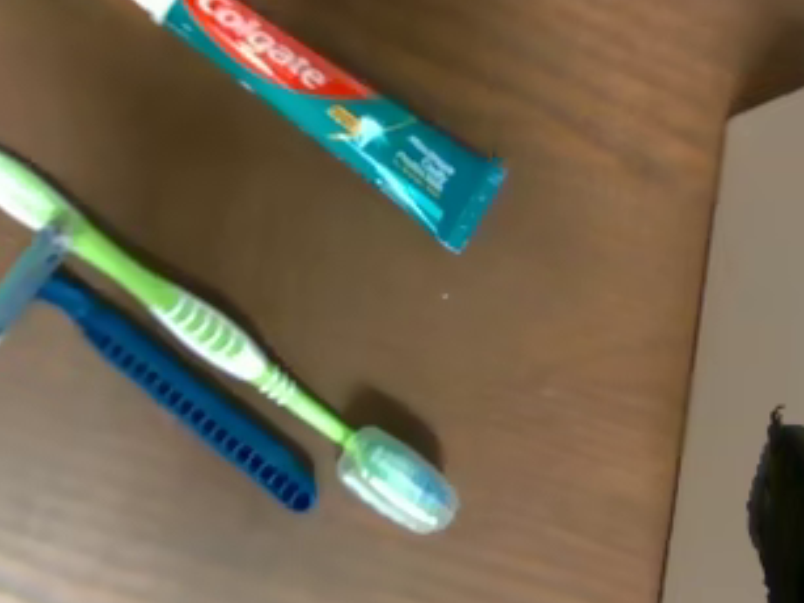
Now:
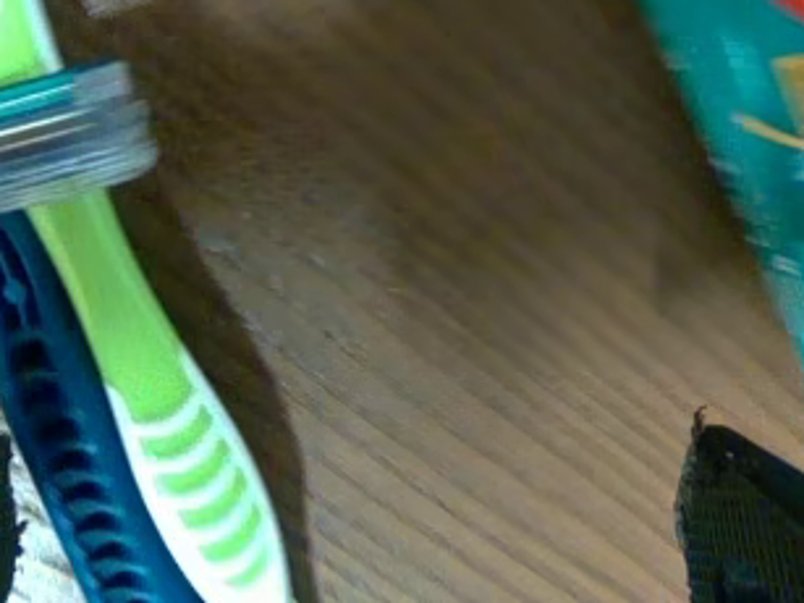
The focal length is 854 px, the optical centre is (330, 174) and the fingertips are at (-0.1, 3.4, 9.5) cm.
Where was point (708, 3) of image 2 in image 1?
[296, 104]
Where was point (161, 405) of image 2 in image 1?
[170, 303]
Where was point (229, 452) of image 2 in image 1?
[205, 311]
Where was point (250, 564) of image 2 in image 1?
[232, 347]
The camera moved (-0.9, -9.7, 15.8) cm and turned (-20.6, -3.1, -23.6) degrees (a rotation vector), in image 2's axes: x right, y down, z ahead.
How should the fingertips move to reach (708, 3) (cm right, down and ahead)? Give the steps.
Same point in image 1: (296, 104)
Lens distortion: small
Without the rotation = (296, 104) rotated by (20.6, 3.1, 23.6) degrees = (442, -219)
Disparity in x = 442 - 708 = -266 px
Pixels from centre = 442 - 330 = 112 px
Depth = (focal length × move right - pixels from centre × move ahead) / disparity = (854 × (-0.9) - 112 × 15.8) / (-266) = (-768.6 - 1769.6) / (-266) = -2538.2 / (-266) = 9.5 cm
Right of the camera = (x - centre x) × depth / focal length = (708 - 330) × 9.5 / 854 = 4.2 cm
Down from the camera = (y - centre y) × depth / focal length = (3 - 174) × 9.5 / 854 = -1.9 cm
From the fingertips = (right, down, depth) - fingertips = (4.2, -1.9, 9.5) - (-0.1, 3.4, 9.5) = (4.3, -5.3, 0.0) cm
Would closing now pinch that exact spot? no
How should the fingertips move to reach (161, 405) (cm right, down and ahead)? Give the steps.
Same point in image 1: (170, 303)
Lens distortion: small
Without the rotation = (170, 303) rotated by (20.6, 3.1, 23.6) degrees = (238, -66)
Disparity in y = -66 - 405 = -471 px
Pixels from centre = -66 - 174 = -240 px
Depth = (focal length × move down - pixels from centre × move ahead) / disparity = (854 × (-9.7) - (-240) × 15.8) / (-471) = (-8283.8 - (-3792)) / (-471) = -4491.8 / (-471) = 9.5 cm
Right of the camera = (x - centre x) × depth / focal length = (161 - 330) × 9.5 / 854 = -1.9 cm
Down from the camera = (y - centre y) × depth / focal length = (405 - 174) × 9.5 / 854 = 2.6 cm
From the fingertips = (right, down, depth) - fingertips = (-1.9, 2.6, 9.5) - (-0.1, 3.4, 9.5) = (-1.8, -0.8, 0.0) cm
Would closing now pinch that exact spot? yes
